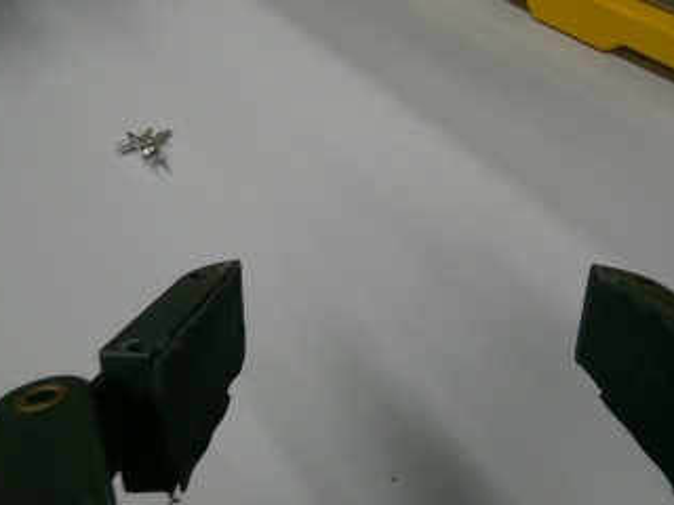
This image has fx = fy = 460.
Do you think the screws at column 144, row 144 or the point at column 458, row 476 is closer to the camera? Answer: the point at column 458, row 476
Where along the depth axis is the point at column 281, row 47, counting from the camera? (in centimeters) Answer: 27.7cm
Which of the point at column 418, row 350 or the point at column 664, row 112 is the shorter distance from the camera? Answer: the point at column 418, row 350
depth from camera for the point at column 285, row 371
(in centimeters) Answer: 16.6cm
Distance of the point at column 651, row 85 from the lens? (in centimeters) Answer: 22.2cm
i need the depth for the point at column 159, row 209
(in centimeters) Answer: 21.8cm
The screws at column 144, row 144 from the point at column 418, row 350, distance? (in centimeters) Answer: 17.5cm
